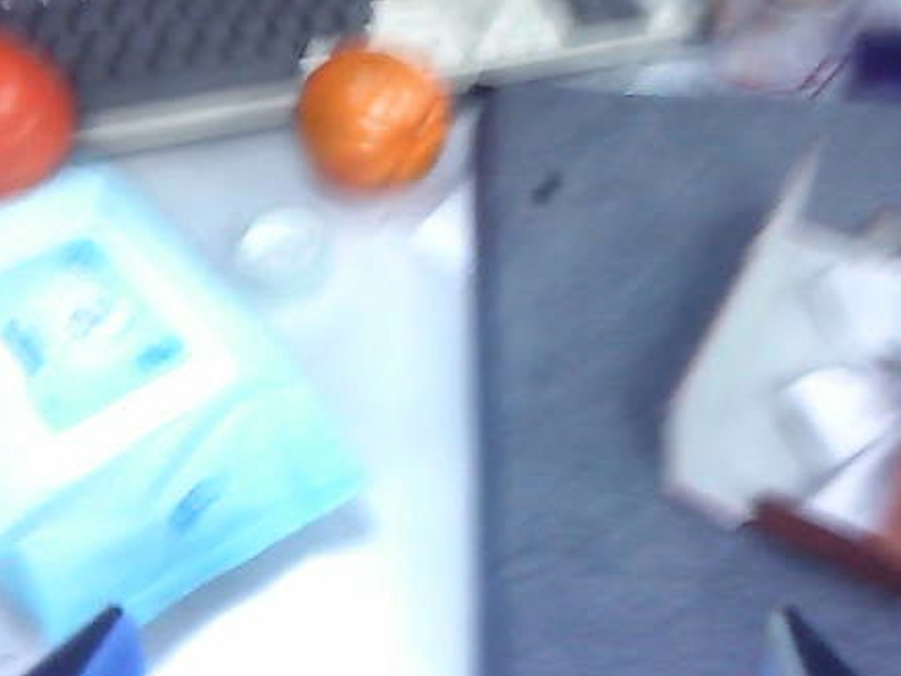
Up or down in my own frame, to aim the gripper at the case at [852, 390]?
Down.
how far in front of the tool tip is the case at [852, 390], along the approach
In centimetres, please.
24.6 cm.
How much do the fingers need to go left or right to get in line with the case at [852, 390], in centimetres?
13.6 cm to the right.
